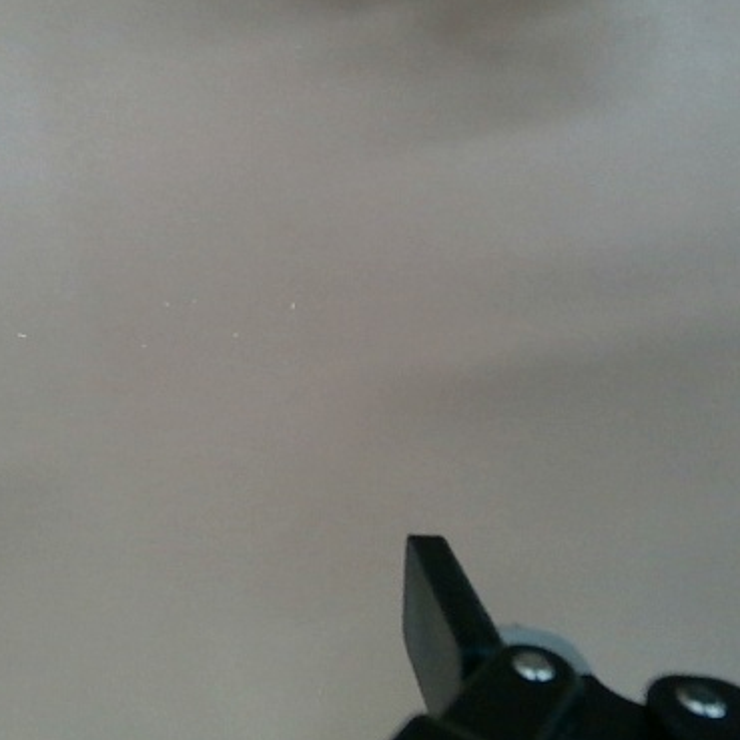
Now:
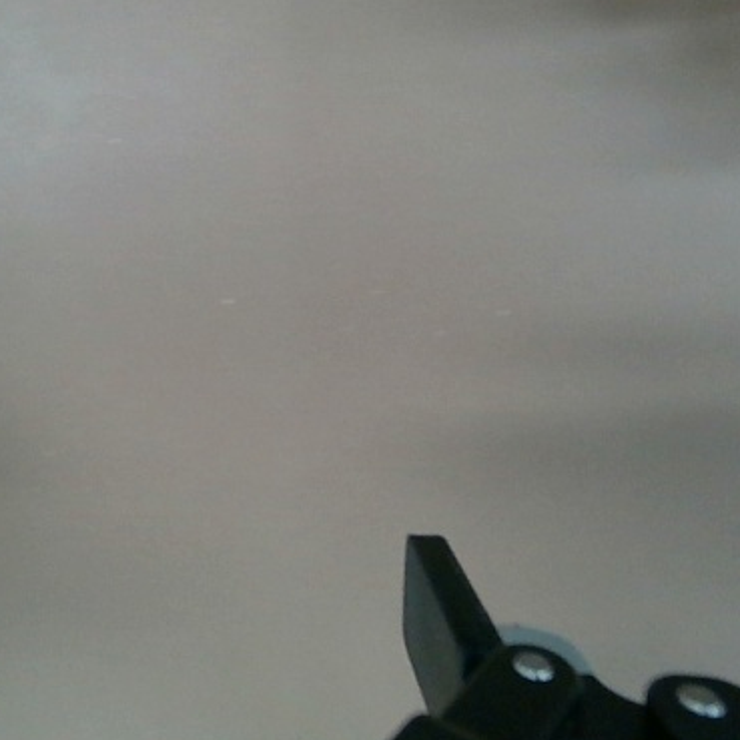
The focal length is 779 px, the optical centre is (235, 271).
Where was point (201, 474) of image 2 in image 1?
[28, 511]
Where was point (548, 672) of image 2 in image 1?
on the gripper
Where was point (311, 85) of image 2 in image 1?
[69, 108]
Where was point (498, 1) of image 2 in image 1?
[236, 2]
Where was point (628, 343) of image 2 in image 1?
[417, 318]
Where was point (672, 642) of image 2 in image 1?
[507, 597]
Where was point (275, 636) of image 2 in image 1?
[130, 659]
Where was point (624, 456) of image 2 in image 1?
[432, 427]
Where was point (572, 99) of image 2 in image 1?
[324, 89]
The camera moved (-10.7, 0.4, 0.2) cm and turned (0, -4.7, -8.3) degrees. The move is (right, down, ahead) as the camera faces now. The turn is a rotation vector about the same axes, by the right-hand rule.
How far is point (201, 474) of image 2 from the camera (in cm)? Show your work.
Match in image 1: (28, 511)
Lens distortion: small
Corrected for the turn = (28, 511) rotated by (0, 4.7, 8.3) degrees = (63, 479)
Parallax in x = 63 − 201 = -138 px
Pixels from centre = 63 − 235 = -172 px
Depth = (focal length × move right − pixels from centre × move ahead) ÷ parallax = (779 × (-10.7) − (-172) × 0.2) ÷ (-138) = (-8335.3 − (-34.4)) ÷ (-138) = -8300.9 ÷ (-138) = 60.2 cm
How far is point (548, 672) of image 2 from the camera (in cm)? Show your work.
Match in image 1: it moves with the camera, so can't triangulate
Depth by eye ≈ 10.2 cm
